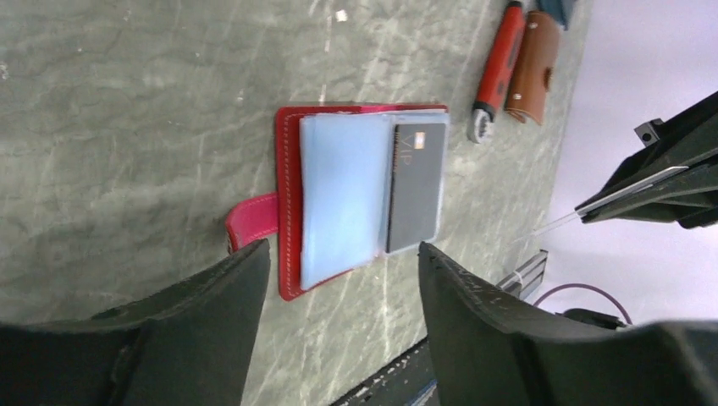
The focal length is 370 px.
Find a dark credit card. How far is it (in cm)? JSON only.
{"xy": [420, 139], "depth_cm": 24.0}
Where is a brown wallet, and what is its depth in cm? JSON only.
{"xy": [529, 85], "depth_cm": 38.8}
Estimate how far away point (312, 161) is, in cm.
18.4
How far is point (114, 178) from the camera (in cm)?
12.9
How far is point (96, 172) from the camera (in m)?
0.12
